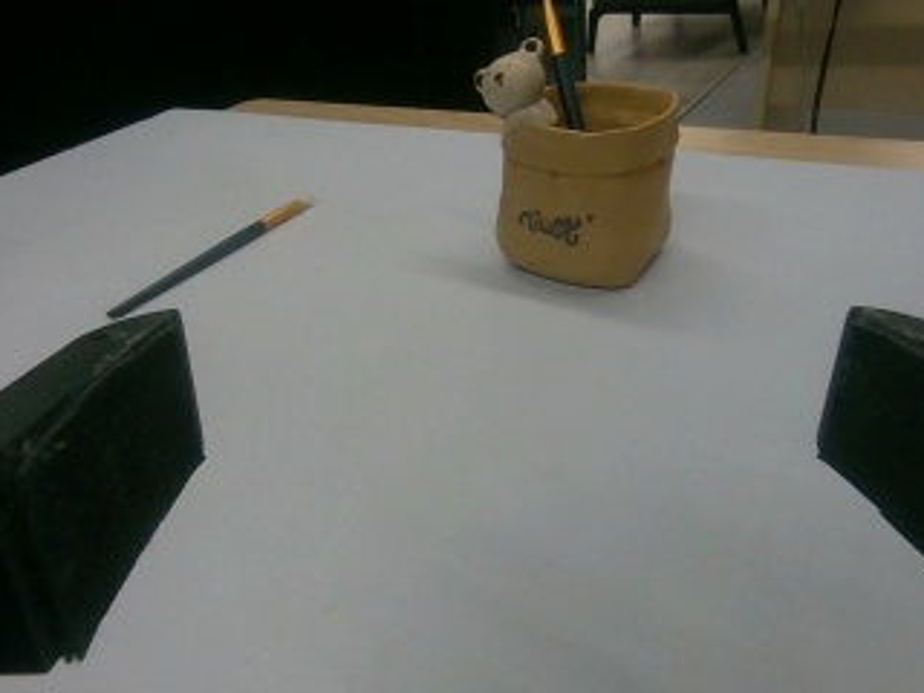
1. How far from the tan pot seen at (581, 232) is the pen seen at (293, 209)? [metres] Format: JSON
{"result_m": 0.218}
2. Which one is more distant from the lens: the pen seen at (293, 209) or the tan pot seen at (581, 232)? Format: JSON
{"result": "pen"}
3. For a 0.05 metres opening, is the tan pot seen at (581, 232) narrow enough? Format: JSON
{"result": false}
